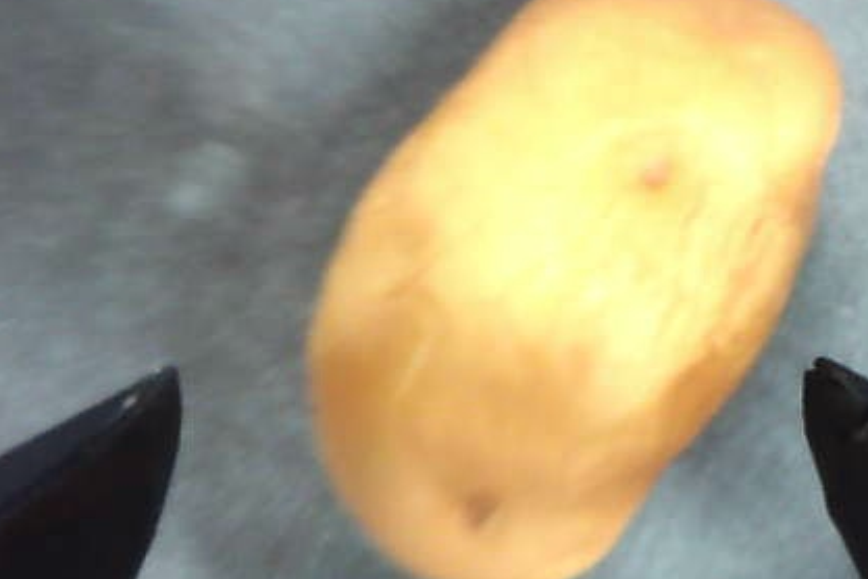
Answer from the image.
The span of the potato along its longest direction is 0.094 meters.
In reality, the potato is 0.056 meters wide.
